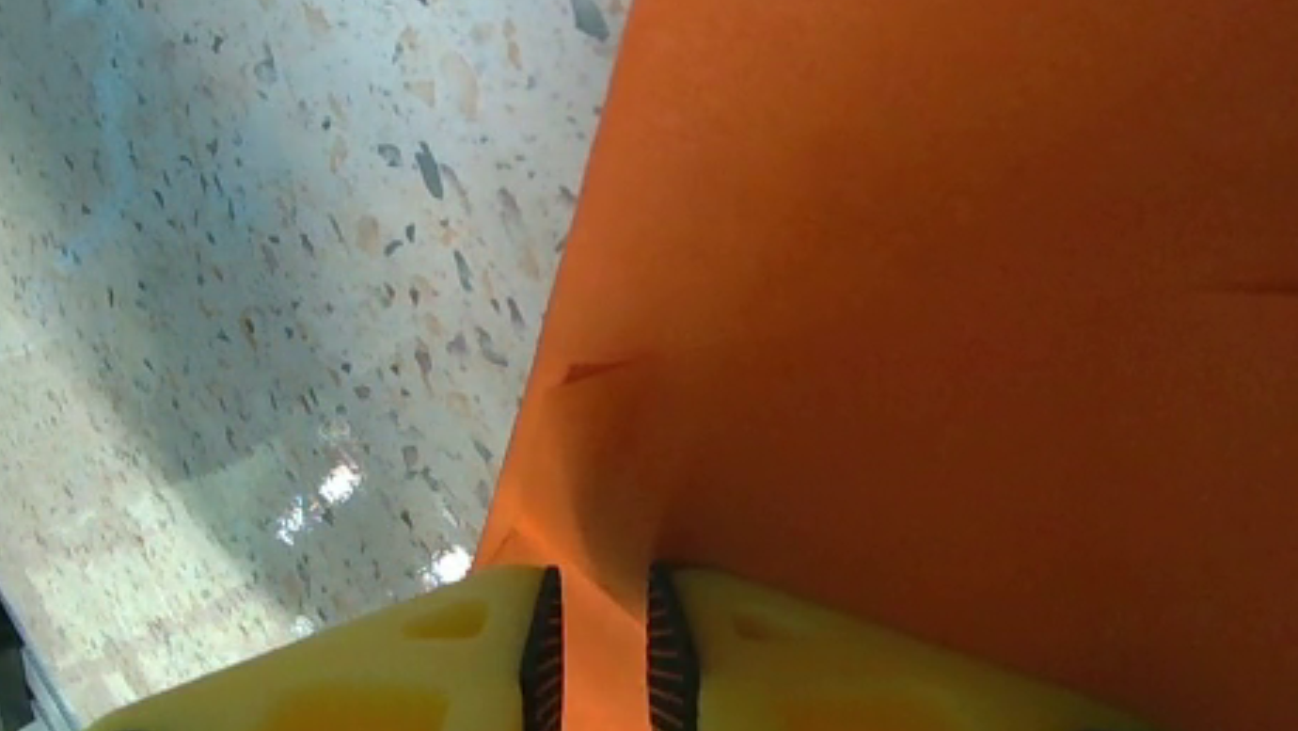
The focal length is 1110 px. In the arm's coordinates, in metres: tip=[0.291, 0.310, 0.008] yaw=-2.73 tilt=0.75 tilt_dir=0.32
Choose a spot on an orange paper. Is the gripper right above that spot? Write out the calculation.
Orange paper: at (1025, 294)
Where the gripper would land: (613, 616)
Offset right in the image ≈ 0.031 m
Offset up in the image ≈ 0.041 m
Image right, in the arm's axes = (cos(yaw), sin(yaw)) = (cos(-2.73), sin(-2.73)) = (-0.916, -0.400)
Image up, in the arm's axes = (-sin(yaw), cos(yaw)) = (0.400, -0.916)
Move = offset right × image right + offset up × image up = 0.031 × (-0.916, -0.400) + 0.041 × (0.400, -0.916) = (-0.012, -0.050) m
New position = tip + move = (0.291, 0.310) + (-0.012, -0.050) = (0.279, 0.260) m
Distance to move = √((-0.012)² + (-0.050)²) = 0.051 m
Lined up (within 0.02 m)? 0.051 ≥ 0.02, so no
